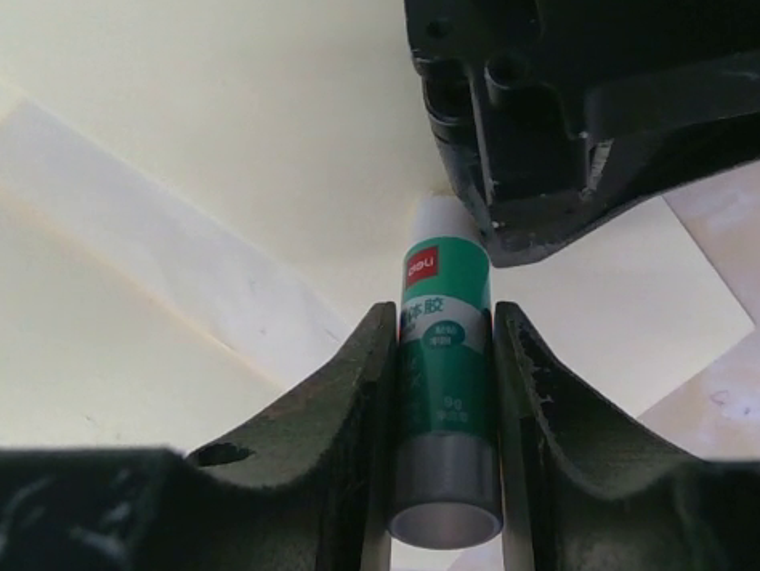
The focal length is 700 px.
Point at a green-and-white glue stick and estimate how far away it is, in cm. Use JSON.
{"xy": [446, 475], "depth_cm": 11.3}
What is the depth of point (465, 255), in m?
0.15
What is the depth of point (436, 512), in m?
0.11
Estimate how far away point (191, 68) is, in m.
0.15
